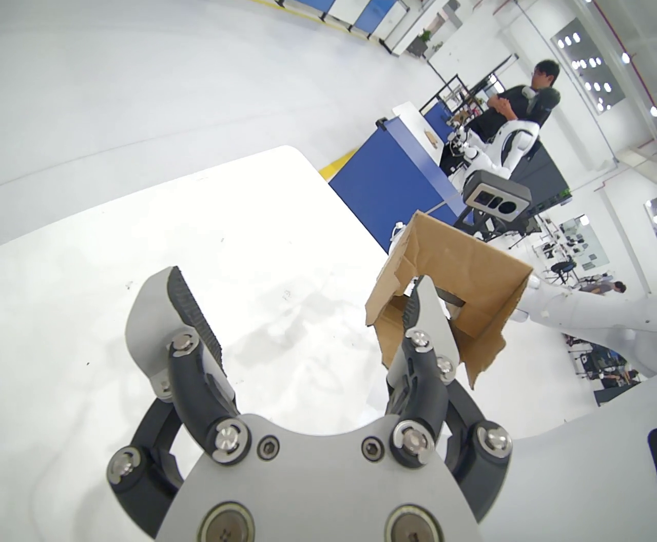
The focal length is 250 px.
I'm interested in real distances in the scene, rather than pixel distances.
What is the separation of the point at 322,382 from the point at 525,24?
7885 mm

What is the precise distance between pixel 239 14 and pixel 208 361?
3.82m

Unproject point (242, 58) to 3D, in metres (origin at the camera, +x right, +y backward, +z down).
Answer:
(-0.693, -2.101, -1.961)

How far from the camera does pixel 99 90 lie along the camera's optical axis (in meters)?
1.19

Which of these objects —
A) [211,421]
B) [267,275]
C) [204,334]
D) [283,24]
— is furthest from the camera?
[283,24]

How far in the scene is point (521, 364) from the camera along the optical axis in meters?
3.11

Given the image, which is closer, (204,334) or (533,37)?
(204,334)

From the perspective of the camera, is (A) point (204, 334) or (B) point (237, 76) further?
(B) point (237, 76)

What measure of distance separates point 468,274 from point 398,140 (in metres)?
1.03

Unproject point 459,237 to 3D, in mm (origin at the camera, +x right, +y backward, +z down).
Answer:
(96, -166, -27)

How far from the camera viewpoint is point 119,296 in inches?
13.29

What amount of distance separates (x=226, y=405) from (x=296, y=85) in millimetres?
3125

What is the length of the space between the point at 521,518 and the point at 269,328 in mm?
467

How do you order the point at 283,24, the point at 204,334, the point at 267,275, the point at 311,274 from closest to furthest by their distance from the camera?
the point at 204,334 < the point at 267,275 < the point at 311,274 < the point at 283,24

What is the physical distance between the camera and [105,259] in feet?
1.13

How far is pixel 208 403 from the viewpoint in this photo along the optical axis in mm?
68

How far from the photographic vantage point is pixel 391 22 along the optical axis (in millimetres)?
4811

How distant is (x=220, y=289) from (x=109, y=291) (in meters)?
0.16

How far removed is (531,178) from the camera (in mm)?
4094

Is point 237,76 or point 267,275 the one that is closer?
point 267,275

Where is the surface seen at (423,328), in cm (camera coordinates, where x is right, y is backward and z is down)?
(4.1, -9.6, 2.0)

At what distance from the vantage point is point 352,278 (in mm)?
657

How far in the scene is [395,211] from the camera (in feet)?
3.69
